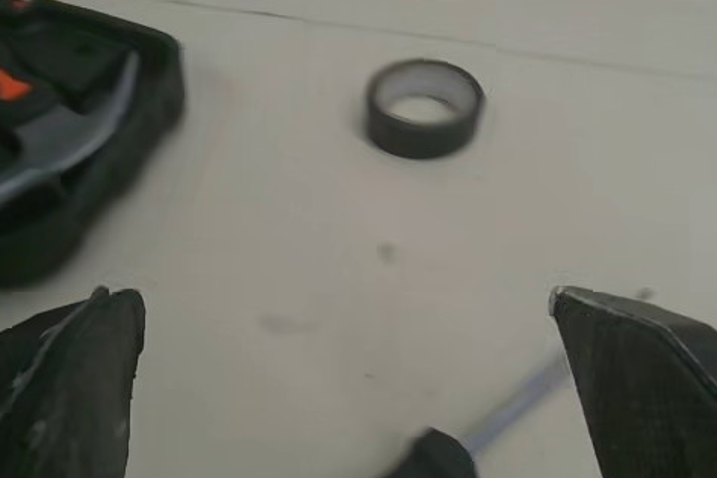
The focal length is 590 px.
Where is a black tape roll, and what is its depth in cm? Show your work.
Position in the image: (442, 82)
Edge pixels: (366, 108), (481, 108)
Size in the image = 481 − 366 = 115 px
True size ≈ 5.2 cm
Depth = focal length × true size ÷ size in the image = 590 × 5.2 ÷ 115 = 26.7 cm
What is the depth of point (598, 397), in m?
0.086
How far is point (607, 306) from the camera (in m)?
0.085
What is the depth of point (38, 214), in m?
0.223
